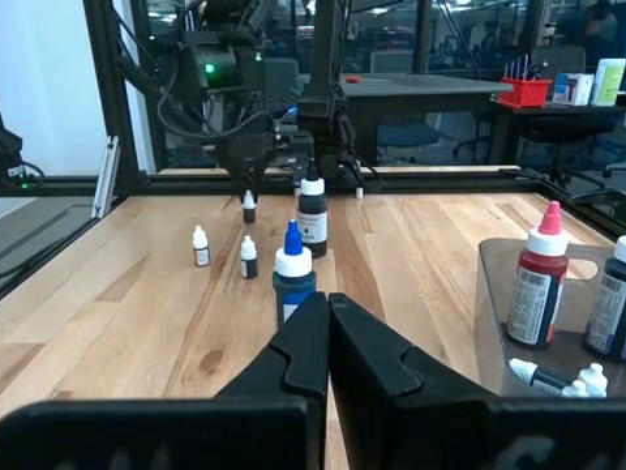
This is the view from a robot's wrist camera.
Distance from camera: which is greater, the point at x=318, y=139 or the point at x=54, y=355?

The point at x=318, y=139.

Which lies at a shorter distance from the camera: the point at x=584, y=124 or the point at x=286, y=78?

The point at x=584, y=124.

How far is the point at x=16, y=276 from where the picture was taken? Answer in mm.

About 477 millimeters.

